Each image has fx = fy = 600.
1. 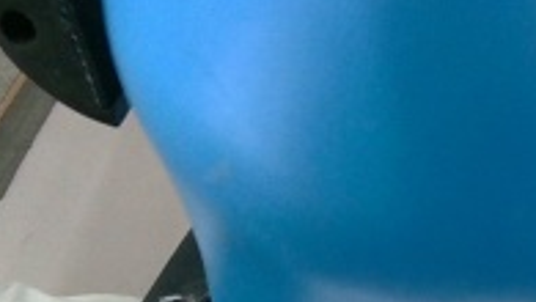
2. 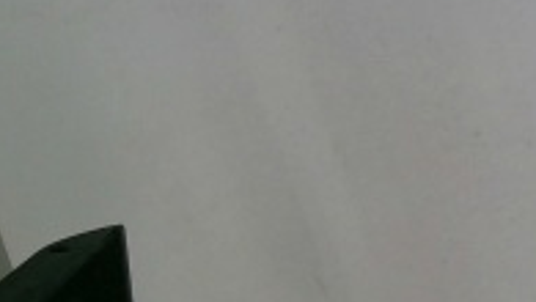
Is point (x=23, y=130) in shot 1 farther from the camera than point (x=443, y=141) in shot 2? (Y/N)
Y.
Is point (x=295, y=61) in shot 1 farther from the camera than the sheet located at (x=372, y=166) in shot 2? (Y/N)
N.
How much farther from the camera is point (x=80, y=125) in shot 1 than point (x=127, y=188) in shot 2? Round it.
120cm.
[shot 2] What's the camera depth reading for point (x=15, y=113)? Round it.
26cm.
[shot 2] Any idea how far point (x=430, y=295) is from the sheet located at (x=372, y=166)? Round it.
6cm.
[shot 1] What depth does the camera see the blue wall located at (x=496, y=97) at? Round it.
4cm.
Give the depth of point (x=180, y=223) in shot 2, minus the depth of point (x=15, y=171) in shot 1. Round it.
-110cm.
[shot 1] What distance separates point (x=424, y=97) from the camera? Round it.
4cm.
